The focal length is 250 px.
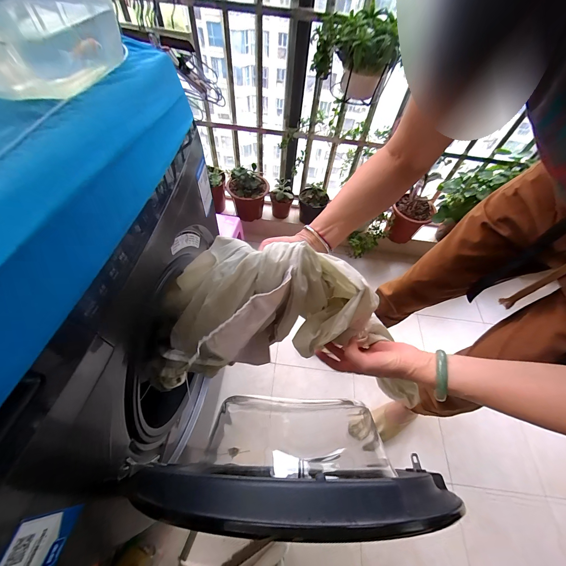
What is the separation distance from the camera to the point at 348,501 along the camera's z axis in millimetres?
232

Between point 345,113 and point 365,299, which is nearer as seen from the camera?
point 365,299

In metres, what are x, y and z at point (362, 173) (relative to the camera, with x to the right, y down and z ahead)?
(0.127, -0.175, 0.404)

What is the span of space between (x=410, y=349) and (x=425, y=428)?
0.686 metres

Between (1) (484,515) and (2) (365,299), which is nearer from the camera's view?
(2) (365,299)

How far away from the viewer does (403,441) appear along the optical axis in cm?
84.0

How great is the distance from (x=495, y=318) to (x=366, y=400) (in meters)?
0.711

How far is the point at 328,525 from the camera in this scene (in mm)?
217

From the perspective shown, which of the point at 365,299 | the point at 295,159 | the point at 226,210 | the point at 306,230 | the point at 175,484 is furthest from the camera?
the point at 226,210

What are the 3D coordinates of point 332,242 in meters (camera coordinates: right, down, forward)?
(0.082, -0.067, 0.423)

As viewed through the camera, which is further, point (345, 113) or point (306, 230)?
point (345, 113)

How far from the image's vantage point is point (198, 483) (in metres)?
0.256

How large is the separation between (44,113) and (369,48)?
0.754 m

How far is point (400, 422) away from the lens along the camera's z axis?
2.739 feet

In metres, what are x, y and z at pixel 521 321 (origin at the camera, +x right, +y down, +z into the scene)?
(0.437, 0.070, 0.462)

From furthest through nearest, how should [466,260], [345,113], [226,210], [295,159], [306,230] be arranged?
[226,210] → [295,159] → [345,113] → [466,260] → [306,230]

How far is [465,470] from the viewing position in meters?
0.806

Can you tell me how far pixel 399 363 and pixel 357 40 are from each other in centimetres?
76.0

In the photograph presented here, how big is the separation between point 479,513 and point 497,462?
0.549ft

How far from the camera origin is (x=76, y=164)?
214 mm

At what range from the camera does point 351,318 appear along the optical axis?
36.0 cm

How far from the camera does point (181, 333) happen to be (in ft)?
1.315
